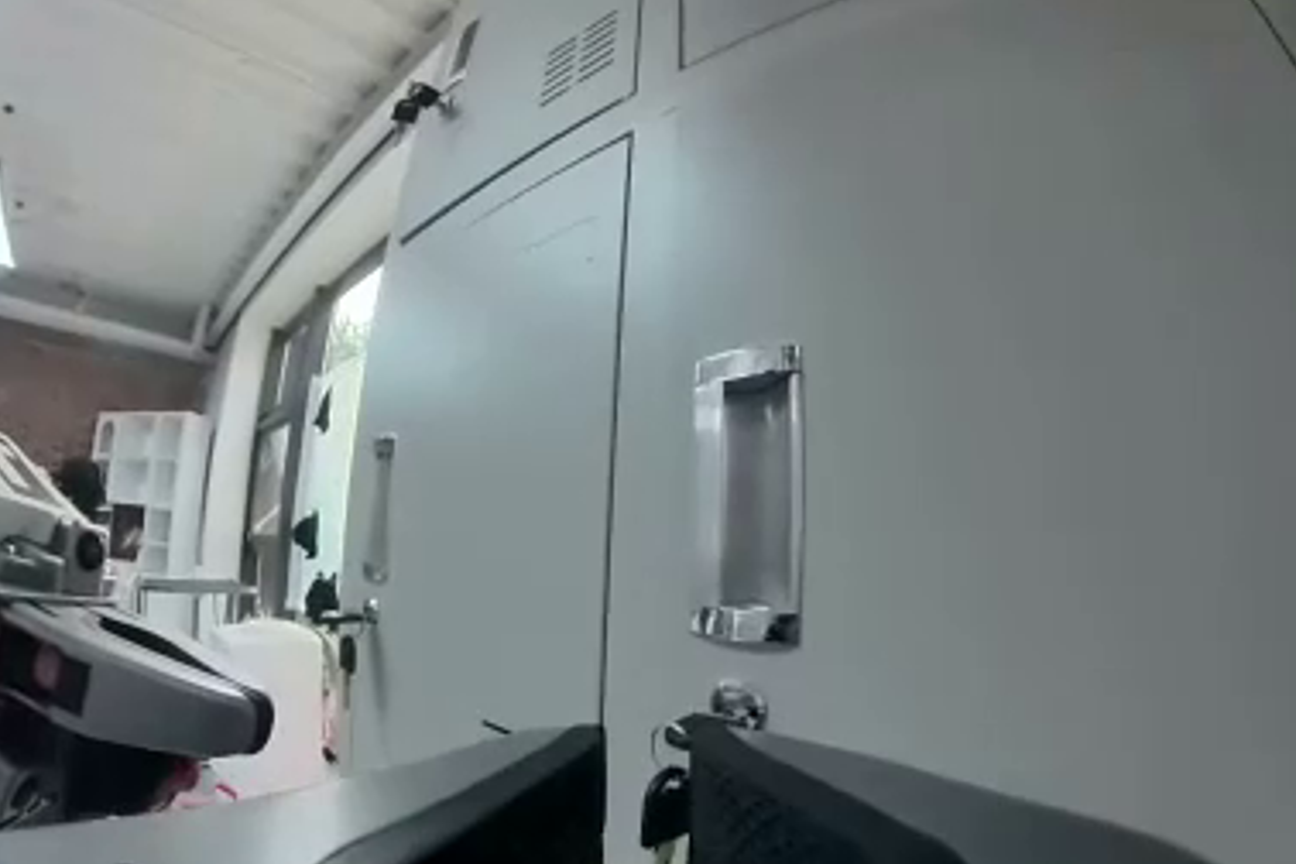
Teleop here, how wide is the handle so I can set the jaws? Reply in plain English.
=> Probably around 4.2 centimeters.
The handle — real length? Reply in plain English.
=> I make the handle about 11.0 centimeters.
